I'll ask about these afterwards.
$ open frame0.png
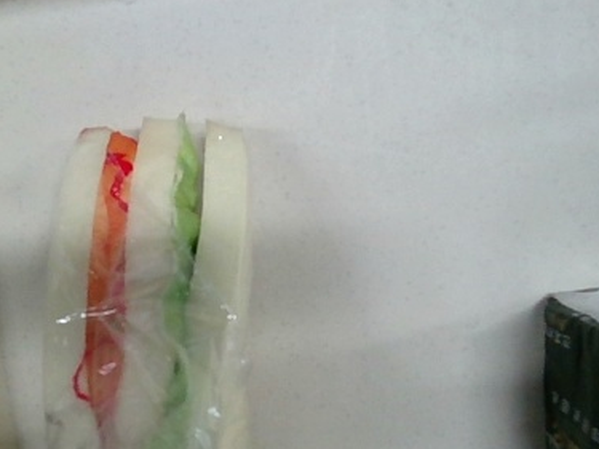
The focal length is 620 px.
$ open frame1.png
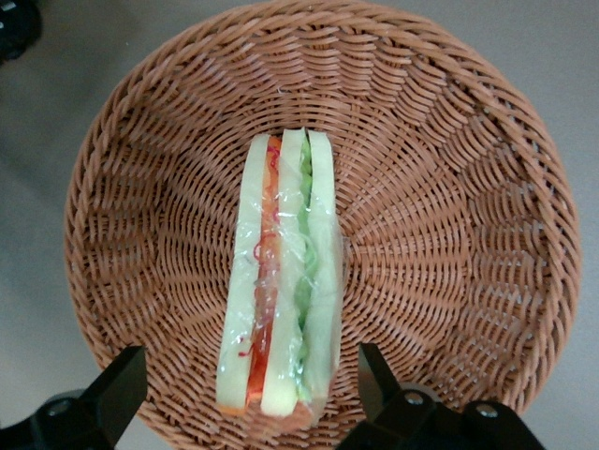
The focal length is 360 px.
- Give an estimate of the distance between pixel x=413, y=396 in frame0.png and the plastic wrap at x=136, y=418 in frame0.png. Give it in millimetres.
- 110 mm
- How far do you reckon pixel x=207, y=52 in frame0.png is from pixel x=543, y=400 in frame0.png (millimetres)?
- 155 mm
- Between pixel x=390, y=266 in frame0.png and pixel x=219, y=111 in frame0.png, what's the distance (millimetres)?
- 73 mm
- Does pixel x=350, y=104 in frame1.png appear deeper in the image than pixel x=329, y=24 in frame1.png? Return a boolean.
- true
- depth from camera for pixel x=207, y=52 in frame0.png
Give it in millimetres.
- 193 mm
